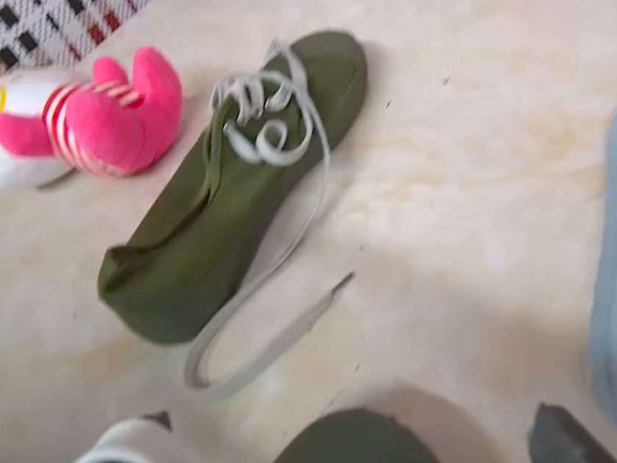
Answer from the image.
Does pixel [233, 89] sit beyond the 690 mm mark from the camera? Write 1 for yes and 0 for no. 0
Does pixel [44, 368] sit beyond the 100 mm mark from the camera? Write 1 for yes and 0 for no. 1
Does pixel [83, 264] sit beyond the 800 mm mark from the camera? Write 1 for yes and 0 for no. 0
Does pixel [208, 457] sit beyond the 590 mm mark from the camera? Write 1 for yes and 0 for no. 0
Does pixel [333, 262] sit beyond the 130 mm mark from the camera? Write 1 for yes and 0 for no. 1
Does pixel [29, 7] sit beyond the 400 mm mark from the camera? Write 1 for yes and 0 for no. 1
